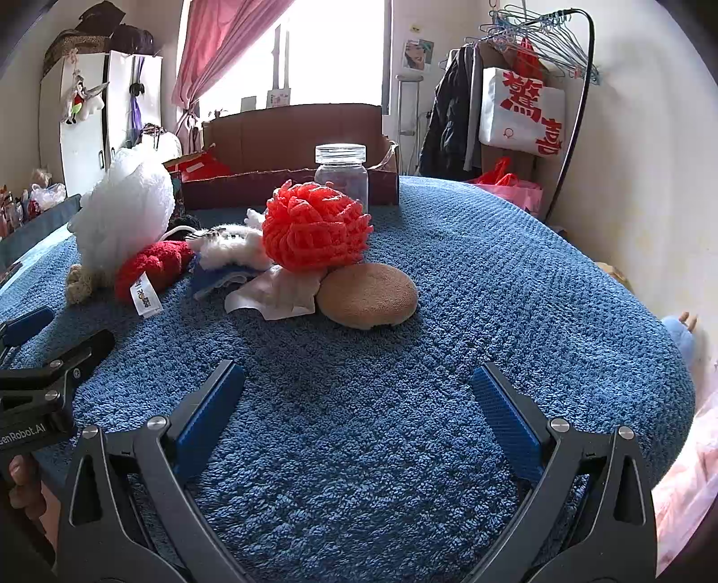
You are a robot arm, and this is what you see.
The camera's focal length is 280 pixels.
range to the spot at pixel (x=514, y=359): 114 millimetres
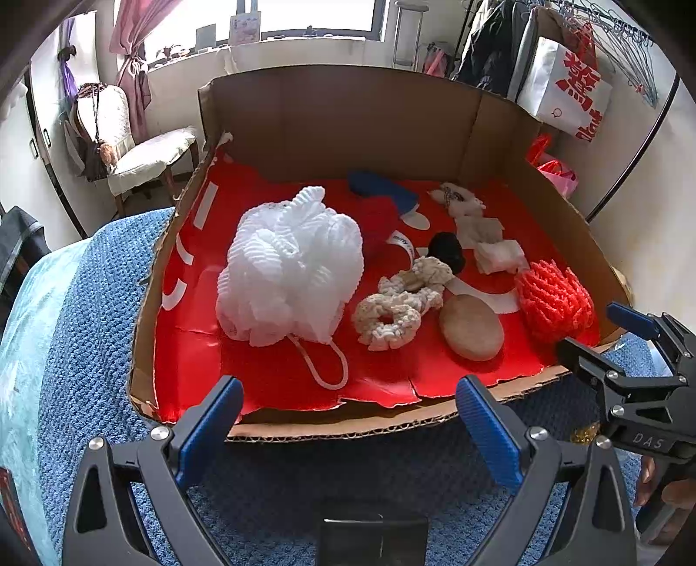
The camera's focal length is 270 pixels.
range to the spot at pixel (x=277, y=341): 156 millimetres
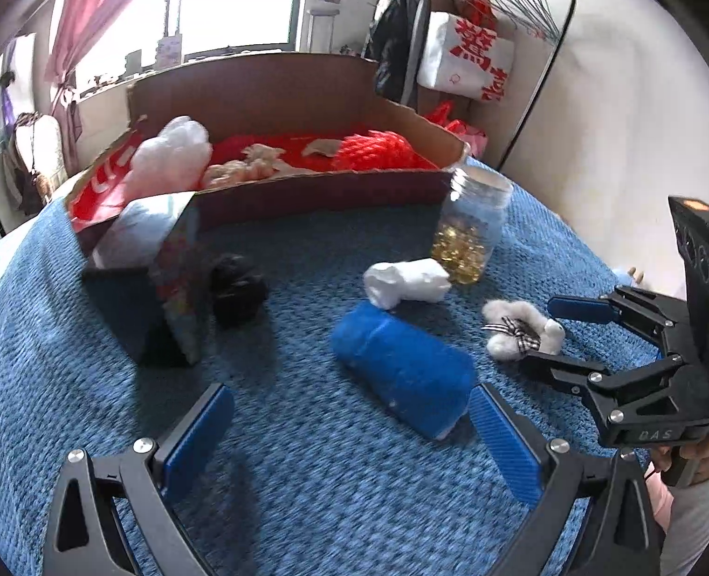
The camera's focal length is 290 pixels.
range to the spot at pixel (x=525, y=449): 62 millimetres
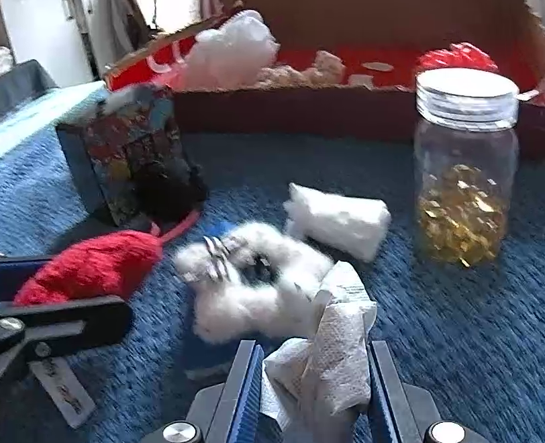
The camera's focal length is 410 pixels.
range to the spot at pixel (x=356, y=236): 176 millimetres
